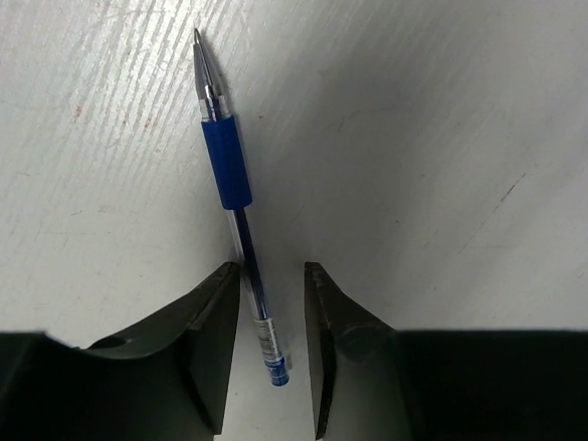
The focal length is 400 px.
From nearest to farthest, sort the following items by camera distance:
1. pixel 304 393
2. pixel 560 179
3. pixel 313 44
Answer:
pixel 313 44, pixel 560 179, pixel 304 393

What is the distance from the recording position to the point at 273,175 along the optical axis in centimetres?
13.1

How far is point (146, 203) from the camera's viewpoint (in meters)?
0.132

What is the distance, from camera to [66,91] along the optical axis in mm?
115

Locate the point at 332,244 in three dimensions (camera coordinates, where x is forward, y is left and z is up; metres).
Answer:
(0.144, -0.014, -0.009)

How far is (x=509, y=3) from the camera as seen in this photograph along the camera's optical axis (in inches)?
4.51

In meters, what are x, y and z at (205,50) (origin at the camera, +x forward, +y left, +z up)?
(0.114, 0.026, 0.049)

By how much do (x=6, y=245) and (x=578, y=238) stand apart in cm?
21.0

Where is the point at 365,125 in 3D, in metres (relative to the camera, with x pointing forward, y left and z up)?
(0.127, -0.023, 0.030)

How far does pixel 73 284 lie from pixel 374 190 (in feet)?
0.376

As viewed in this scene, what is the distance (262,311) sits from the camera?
15.2 cm

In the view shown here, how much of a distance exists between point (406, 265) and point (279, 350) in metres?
0.062

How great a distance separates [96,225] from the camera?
0.134 m

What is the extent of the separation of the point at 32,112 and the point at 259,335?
0.363 ft

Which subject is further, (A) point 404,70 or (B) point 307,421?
(B) point 307,421

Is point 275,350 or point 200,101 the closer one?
point 200,101

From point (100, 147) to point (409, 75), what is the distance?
9.9 centimetres

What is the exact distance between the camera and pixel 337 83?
12.1 centimetres

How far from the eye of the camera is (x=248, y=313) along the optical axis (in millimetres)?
155

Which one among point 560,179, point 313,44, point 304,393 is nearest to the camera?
point 313,44

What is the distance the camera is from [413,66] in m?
0.120

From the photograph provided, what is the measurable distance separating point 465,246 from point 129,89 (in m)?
0.128
